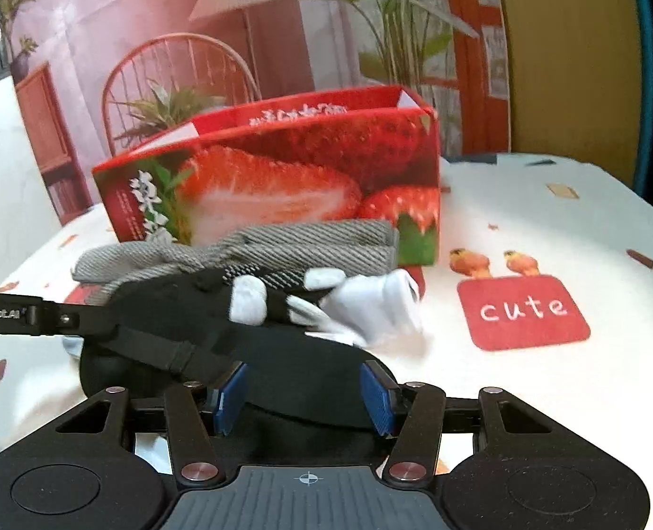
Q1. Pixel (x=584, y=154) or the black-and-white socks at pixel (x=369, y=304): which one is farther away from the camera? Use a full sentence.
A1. Of pixel (x=584, y=154) and the black-and-white socks at pixel (x=369, y=304), the one with the larger depth is pixel (x=584, y=154).

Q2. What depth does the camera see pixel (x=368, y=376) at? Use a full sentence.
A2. Along the camera's viewing axis, pixel (x=368, y=376) is 4.5 inches out.

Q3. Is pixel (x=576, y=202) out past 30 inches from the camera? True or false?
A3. false

